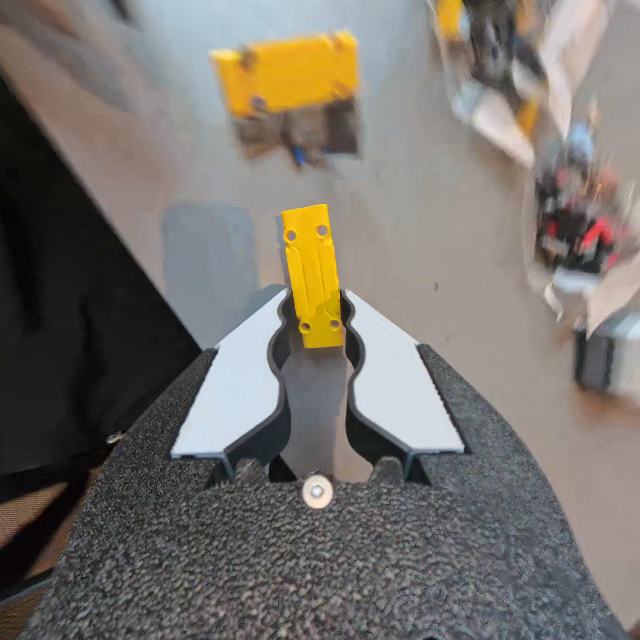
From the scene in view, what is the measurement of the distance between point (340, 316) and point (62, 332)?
0.703 ft

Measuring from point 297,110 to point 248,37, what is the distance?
5.0 centimetres

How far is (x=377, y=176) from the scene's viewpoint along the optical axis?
0.16 m

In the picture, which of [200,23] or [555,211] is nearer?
[200,23]

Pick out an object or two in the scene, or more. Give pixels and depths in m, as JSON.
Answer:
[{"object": "yellow panel", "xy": [313, 277], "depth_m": 0.138}]

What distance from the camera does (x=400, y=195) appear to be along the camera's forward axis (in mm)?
165

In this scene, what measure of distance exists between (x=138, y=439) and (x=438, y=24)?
0.24m

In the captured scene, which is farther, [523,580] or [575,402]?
[575,402]

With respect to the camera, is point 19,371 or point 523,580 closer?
point 523,580

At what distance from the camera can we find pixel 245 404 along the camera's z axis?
2.89 inches

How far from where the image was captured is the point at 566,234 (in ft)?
0.59

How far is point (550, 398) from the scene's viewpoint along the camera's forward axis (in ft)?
0.67

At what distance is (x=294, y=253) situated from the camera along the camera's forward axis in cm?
13.6

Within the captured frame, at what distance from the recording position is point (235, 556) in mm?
43

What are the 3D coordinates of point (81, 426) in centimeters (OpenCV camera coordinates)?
(-18.5, 8.3, 20.9)

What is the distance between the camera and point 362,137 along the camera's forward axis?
15.7 centimetres

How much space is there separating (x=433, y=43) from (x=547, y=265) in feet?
0.52

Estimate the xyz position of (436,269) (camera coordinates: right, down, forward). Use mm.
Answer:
(76, -33, 175)
